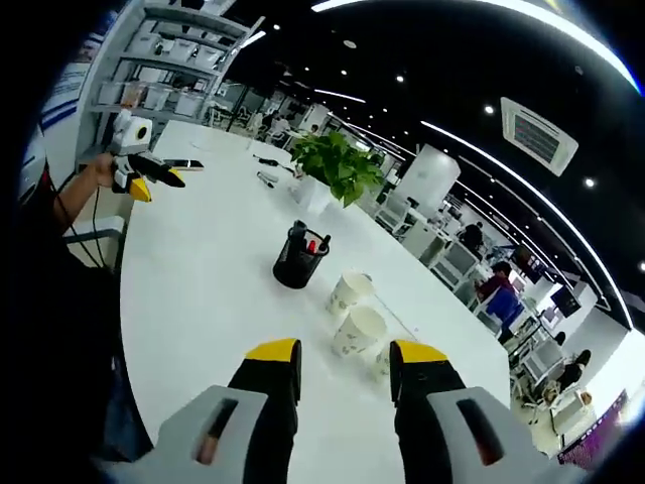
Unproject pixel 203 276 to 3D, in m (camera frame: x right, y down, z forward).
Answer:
(-0.294, 0.065, 0.392)

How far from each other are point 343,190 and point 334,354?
1.972ft

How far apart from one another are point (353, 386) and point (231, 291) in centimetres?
32.4

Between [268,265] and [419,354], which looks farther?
[268,265]

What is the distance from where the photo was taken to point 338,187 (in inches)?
31.63

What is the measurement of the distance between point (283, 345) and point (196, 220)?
0.627m

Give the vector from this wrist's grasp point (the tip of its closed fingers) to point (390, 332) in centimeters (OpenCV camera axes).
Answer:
(15.2, 21.0, 48.1)

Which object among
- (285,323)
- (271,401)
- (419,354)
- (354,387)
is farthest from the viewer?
(285,323)

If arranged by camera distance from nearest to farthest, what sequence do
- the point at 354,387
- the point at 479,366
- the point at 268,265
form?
the point at 354,387 < the point at 268,265 < the point at 479,366

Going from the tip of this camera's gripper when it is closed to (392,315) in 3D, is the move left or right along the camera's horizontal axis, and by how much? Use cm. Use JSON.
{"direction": "right", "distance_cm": 18.4}

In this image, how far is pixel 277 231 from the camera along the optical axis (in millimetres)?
814

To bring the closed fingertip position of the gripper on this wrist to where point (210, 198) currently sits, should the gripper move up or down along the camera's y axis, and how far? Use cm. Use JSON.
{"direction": "up", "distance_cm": 25.0}

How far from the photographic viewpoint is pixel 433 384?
0.063 m

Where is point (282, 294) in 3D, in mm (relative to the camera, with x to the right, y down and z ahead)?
(-137, 120, 507)

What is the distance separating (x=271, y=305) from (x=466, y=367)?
746 mm

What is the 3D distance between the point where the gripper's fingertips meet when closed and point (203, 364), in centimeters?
27.3

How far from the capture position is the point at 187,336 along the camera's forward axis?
260mm

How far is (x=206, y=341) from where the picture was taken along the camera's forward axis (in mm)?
276

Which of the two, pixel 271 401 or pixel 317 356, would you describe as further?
pixel 317 356

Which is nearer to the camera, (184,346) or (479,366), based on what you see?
(184,346)

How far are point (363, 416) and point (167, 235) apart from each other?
60.2 cm

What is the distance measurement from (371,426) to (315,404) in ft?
0.379

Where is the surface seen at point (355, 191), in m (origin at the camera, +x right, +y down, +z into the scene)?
(0.069, -0.222, 0.824)

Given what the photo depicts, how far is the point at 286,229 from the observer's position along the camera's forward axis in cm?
88.0

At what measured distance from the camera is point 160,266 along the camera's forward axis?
33.0cm

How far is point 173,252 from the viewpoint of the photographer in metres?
0.387

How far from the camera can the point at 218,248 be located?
507 mm
